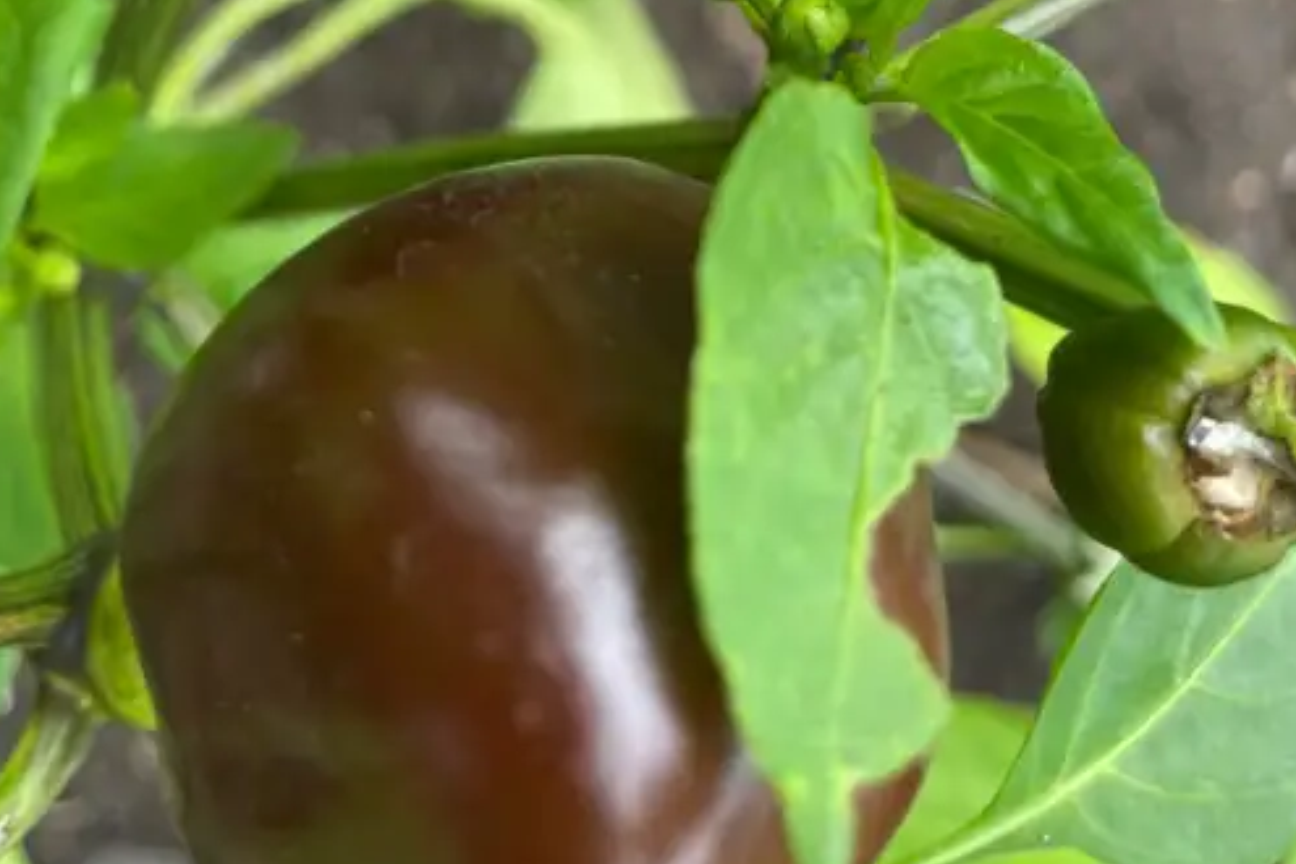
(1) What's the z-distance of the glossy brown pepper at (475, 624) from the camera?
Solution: Depth: 27.9 centimeters.
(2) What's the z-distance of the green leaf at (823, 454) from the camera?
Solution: Depth: 25.8 centimeters.
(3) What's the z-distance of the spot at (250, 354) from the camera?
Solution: Depth: 29.9 centimeters.
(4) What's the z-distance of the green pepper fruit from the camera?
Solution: Depth: 28.1 centimeters.
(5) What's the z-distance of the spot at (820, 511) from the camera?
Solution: Depth: 25.6 centimeters.
